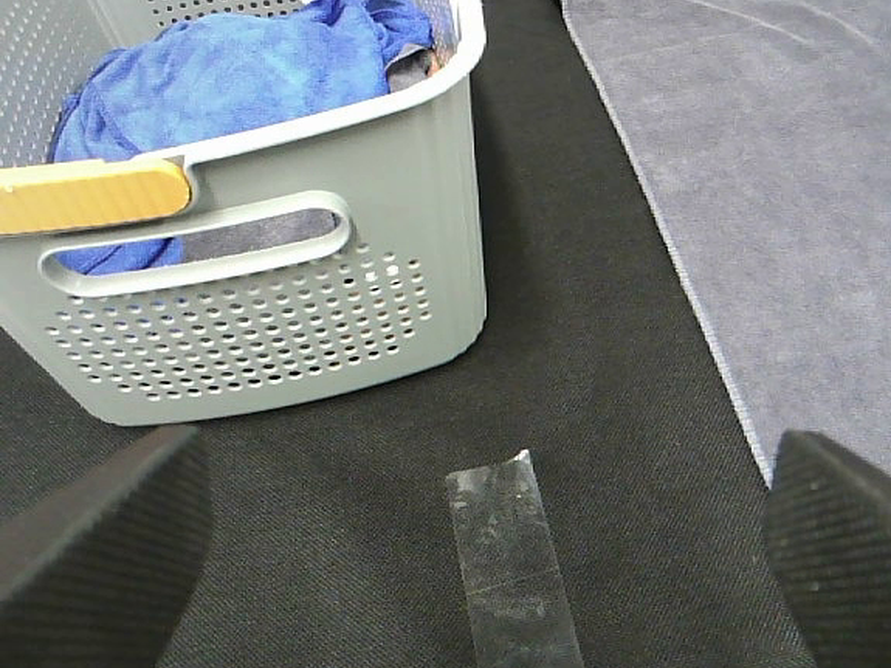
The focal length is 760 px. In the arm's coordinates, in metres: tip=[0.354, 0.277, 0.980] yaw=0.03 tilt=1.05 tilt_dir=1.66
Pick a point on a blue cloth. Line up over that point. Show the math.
Blue cloth: pixel (234, 70)
Going straight down, the gripper lands: below the image
Offset right in the image ≈ -0.158 m
Offset up in the image ≈ 0.319 m
Image right, in the arm's axes = (cos(yaw), sin(yaw)) = (cos(0.03), sin(0.03)) = (1.000, 0.030)
Image up, in the arm's axes = (-sin(yaw), cos(yaw)) = (-0.030, 1.000)
Move = offset right × image right + offset up × image up = -0.158 × (1.000, 0.030) + 0.319 × (-0.030, 1.000) = (-0.168, 0.314) m
Target = tip + move = (0.354, 0.277) + (-0.168, 0.314) = (0.186, 0.591) m
Distance to move = √((-0.168)² + 0.314²) = 0.356 m
Already lined up (within 0.02 m)? 0.356 ≥ 0.02, so no
